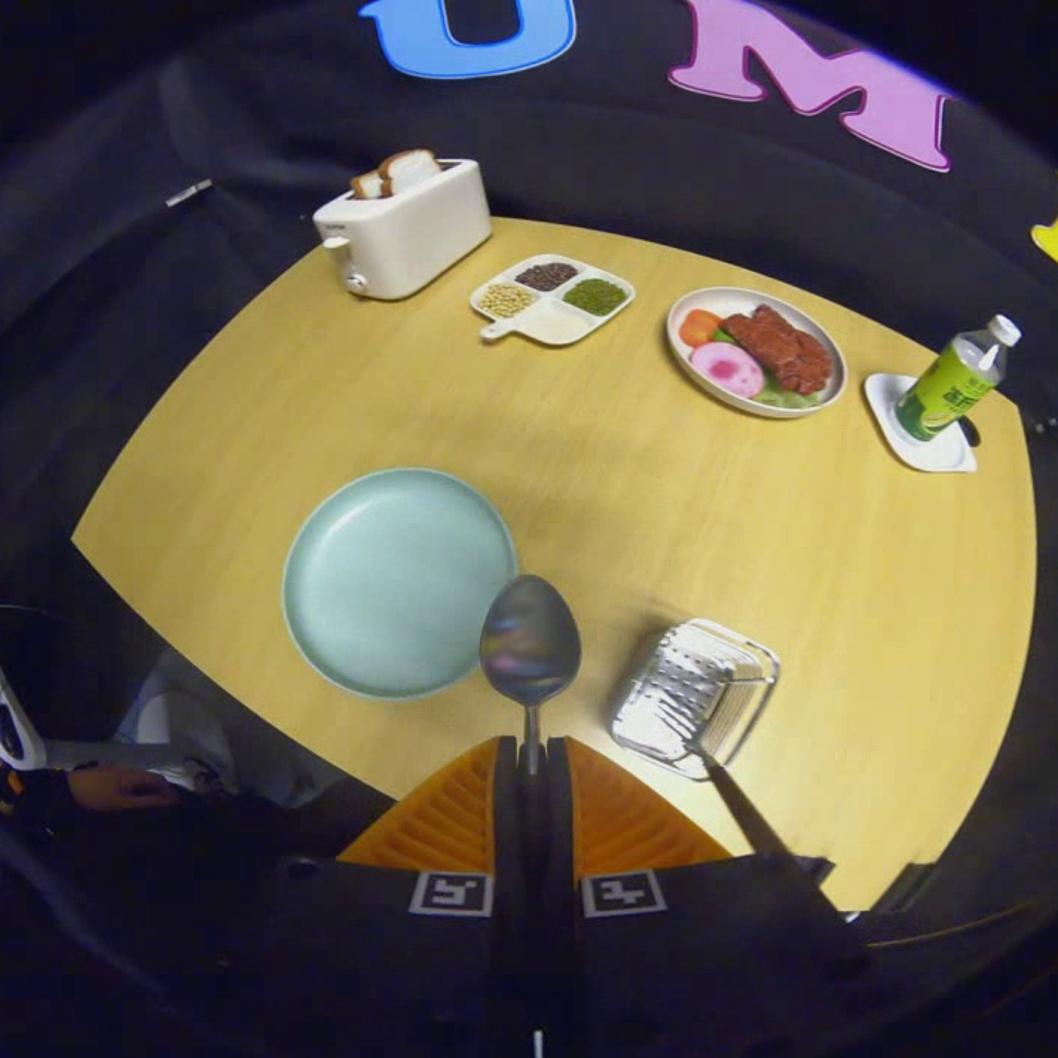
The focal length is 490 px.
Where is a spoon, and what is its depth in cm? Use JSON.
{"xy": [529, 642], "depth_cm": 15.7}
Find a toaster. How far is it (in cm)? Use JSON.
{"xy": [401, 226], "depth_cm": 40.9}
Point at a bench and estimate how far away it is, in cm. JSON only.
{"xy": [615, 491], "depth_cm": 41.3}
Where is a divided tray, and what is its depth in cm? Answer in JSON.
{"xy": [552, 299], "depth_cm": 48.7}
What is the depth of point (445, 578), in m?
0.40
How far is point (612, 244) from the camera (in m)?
0.55
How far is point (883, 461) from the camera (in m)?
0.40
